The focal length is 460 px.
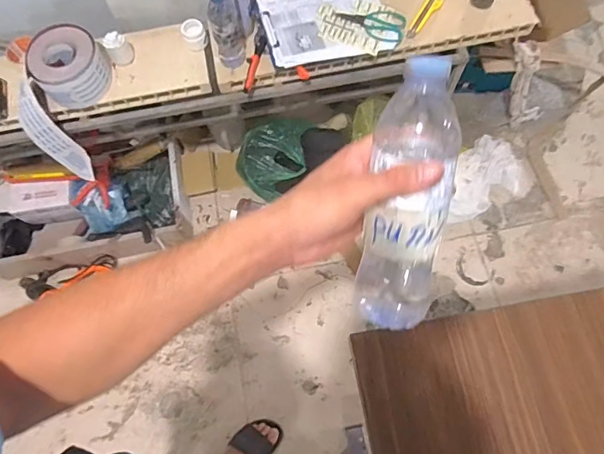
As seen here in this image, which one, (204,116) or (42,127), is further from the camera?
(204,116)

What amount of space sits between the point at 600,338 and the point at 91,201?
132.9cm

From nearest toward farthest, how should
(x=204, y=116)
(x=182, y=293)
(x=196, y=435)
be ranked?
(x=182, y=293), (x=196, y=435), (x=204, y=116)

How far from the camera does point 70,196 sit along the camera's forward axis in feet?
4.70

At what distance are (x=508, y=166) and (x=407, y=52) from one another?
625 mm

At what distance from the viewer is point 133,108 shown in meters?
1.14

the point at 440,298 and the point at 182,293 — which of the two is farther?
the point at 440,298

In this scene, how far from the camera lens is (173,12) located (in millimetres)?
1164

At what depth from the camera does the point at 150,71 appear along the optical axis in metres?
1.15

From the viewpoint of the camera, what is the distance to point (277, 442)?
1305 millimetres

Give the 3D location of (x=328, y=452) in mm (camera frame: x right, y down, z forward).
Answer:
(73, 621, 1291)

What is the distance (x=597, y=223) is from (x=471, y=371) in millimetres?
1160

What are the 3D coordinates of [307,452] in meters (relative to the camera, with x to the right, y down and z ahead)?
(0.013, 0.625, 1.299)

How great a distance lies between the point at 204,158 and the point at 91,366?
4.151 ft

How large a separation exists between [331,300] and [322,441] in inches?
15.39

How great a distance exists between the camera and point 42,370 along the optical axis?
0.31 meters

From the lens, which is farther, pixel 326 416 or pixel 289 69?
pixel 326 416

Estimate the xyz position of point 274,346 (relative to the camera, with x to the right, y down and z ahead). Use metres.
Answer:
(-0.084, 0.360, 1.392)

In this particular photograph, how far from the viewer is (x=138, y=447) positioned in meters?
1.28

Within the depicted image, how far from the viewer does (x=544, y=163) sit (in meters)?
1.53

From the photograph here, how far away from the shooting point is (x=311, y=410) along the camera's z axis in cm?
133.3

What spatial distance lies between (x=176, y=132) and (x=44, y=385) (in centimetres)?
124.4

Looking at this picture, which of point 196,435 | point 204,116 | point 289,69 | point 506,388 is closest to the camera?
point 506,388
